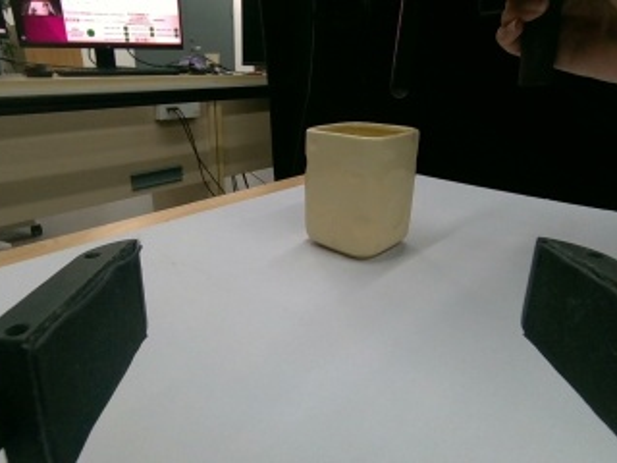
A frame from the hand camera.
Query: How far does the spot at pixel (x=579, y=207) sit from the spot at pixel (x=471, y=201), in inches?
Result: Around 5.0 in
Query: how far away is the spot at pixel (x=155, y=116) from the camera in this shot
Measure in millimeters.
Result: Around 1467 mm
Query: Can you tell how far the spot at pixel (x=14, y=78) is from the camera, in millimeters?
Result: Around 1188 mm
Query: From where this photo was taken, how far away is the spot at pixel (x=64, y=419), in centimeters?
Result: Around 6.1 cm
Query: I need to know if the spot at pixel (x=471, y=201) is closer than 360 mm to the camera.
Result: Nope
